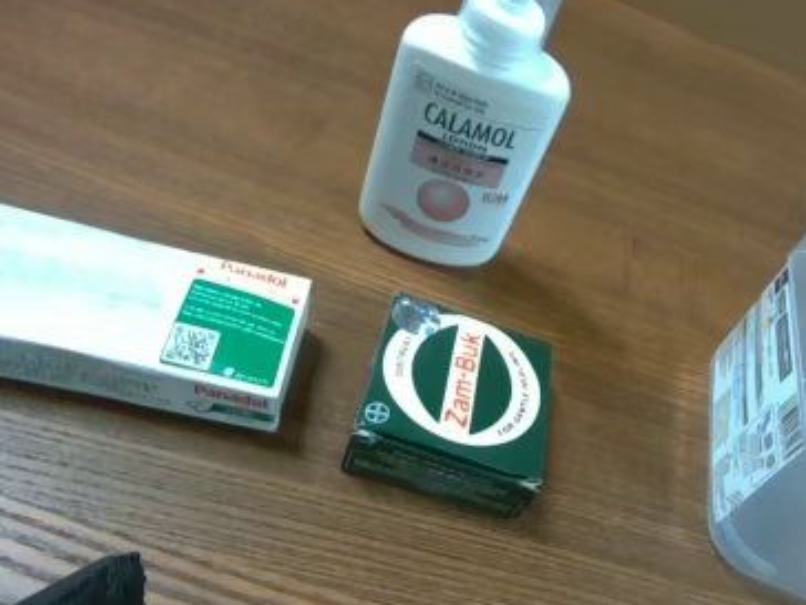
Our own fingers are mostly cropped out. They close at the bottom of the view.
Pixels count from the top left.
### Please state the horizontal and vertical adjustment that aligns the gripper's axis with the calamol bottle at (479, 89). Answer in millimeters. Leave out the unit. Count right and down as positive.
-6, -41

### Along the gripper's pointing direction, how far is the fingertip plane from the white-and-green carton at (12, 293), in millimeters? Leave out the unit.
121

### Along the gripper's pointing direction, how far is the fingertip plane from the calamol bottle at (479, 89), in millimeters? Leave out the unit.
185

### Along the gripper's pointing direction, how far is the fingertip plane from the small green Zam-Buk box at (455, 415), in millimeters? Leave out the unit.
127

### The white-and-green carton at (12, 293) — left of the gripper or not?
yes

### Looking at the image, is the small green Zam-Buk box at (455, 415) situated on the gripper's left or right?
left

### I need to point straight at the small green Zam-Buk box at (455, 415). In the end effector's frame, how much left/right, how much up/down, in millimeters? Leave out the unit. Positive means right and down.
-13, 52

